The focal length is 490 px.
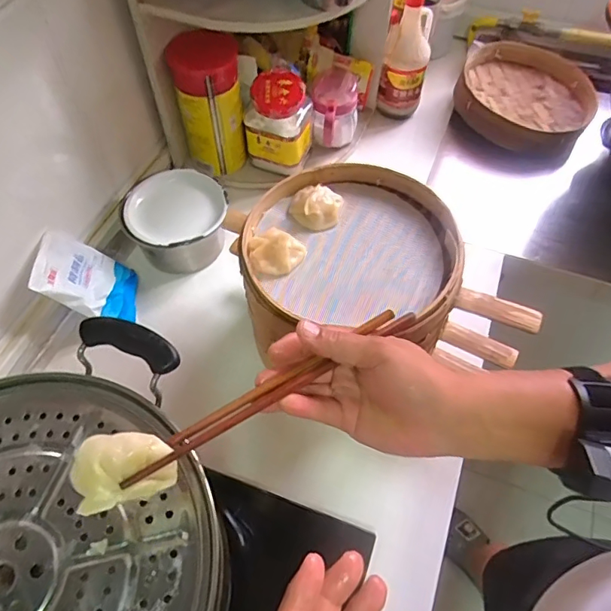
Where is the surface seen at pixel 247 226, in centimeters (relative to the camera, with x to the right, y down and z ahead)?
(-6.8, -9.3, 58.6)

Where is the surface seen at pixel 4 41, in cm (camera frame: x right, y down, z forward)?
(-34.3, -30.0, 56.2)

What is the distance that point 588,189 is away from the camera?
0.866 metres

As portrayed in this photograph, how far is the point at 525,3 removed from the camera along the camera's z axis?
1013mm

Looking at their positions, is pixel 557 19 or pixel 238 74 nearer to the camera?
pixel 238 74

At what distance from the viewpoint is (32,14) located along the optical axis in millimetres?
556

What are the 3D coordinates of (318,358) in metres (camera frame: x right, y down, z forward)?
(0.010, 0.040, 0.368)

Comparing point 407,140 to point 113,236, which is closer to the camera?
point 113,236

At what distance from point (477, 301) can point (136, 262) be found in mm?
506

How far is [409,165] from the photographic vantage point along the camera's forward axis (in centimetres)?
99.6

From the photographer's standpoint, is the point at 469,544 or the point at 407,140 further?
the point at 469,544

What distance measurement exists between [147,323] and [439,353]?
427mm

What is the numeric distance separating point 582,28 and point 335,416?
3.483 ft

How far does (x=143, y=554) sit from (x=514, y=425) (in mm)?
277

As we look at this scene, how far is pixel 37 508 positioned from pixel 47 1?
0.536 metres

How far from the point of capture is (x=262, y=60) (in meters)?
0.789

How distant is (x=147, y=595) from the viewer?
13.07 inches

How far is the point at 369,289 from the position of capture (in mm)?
571

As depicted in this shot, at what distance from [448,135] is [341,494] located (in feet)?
2.219

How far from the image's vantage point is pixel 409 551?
0.566 meters

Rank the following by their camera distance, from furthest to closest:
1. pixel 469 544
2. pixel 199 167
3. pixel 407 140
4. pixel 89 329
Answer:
pixel 469 544, pixel 407 140, pixel 199 167, pixel 89 329

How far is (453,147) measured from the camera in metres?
0.925

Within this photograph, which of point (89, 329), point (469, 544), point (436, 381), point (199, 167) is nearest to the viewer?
point (436, 381)
